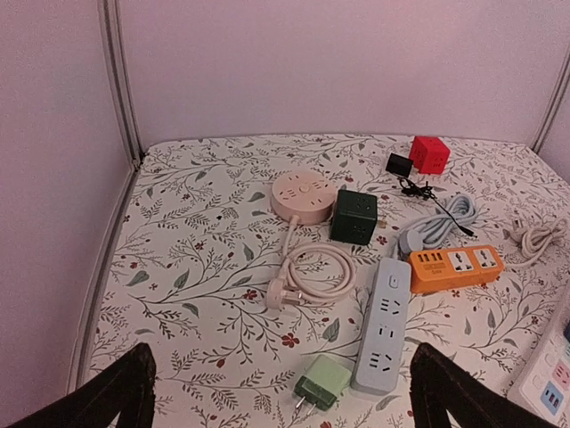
Of the two objects the orange power strip @ 448,267 and the grey power strip @ 377,372, the closer one to the fingertips is the grey power strip.
Sideways direction for the pink round socket @ 301,193 to reach alignment with the gripper, in image terms: left.
The answer for where the grey power strip @ 377,372 is vertically in the image relative to the pink round socket @ 301,193 is down.
toward the pink round socket @ 301,193, the camera-relative depth direction for the grey power strip @ 377,372: farther
